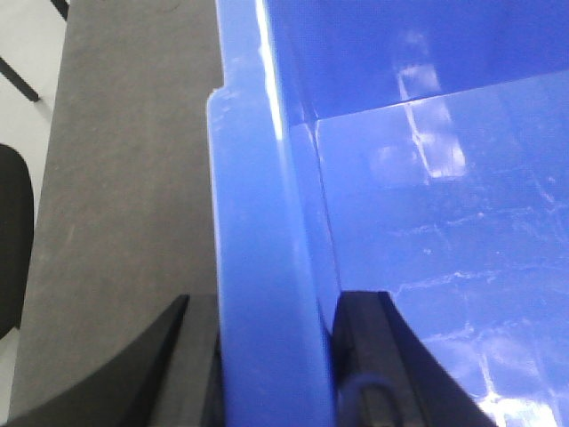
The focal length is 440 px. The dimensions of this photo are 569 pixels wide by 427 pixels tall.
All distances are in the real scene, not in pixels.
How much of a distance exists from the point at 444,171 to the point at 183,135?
0.343 metres

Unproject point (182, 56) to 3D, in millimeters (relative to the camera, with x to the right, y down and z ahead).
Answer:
(-126, -193, 621)

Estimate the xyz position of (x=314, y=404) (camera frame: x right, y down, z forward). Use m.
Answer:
(0.007, 0.037, 0.078)

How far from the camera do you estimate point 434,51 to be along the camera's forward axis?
0.892 ft

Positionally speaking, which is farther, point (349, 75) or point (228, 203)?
point (349, 75)

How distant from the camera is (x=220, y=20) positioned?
4.57 inches

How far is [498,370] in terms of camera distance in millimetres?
243

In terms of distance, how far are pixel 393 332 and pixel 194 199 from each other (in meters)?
0.417

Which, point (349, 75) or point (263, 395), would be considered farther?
point (349, 75)

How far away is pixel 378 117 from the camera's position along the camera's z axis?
31.3 centimetres

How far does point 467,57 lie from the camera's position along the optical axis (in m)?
0.281

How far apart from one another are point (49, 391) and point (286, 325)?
42.4cm

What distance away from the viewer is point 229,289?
0.276ft

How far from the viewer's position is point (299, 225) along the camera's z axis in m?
0.088

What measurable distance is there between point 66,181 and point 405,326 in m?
0.540

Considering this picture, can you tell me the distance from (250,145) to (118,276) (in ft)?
1.365

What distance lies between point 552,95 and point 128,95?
0.496m

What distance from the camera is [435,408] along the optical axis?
66mm

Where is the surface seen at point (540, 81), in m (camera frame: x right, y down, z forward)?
(0.182, -0.076, 0.301)

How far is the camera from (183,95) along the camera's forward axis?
0.579 metres

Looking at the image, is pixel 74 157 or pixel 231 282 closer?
pixel 231 282

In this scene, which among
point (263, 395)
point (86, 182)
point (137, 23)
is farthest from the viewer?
point (137, 23)

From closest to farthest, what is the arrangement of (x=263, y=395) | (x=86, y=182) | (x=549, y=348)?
(x=263, y=395), (x=549, y=348), (x=86, y=182)
